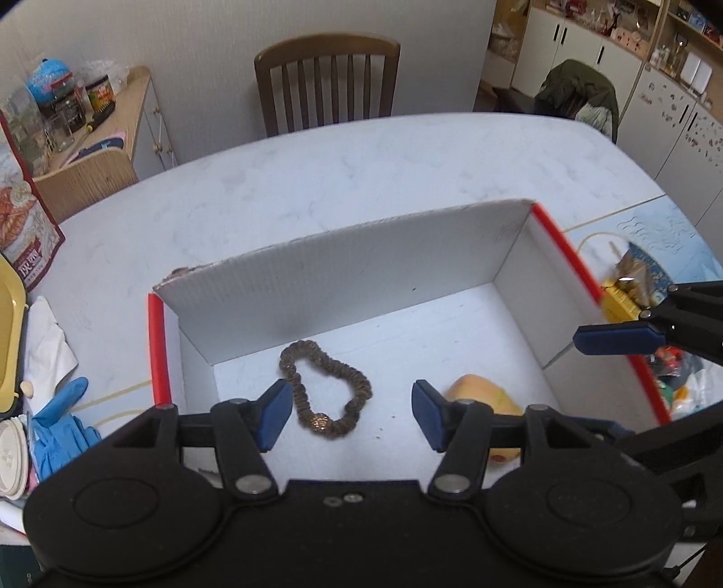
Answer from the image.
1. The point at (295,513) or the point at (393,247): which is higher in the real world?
the point at (295,513)
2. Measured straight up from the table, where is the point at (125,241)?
about 0.0 centimetres
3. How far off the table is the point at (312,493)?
about 17.9 centimetres
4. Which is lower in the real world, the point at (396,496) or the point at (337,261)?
the point at (337,261)
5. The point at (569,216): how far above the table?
about 0.0 centimetres
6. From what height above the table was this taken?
about 24.7 centimetres
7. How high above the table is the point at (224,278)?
about 9.4 centimetres
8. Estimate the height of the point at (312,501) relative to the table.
about 18.1 centimetres
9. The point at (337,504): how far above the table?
about 18.2 centimetres
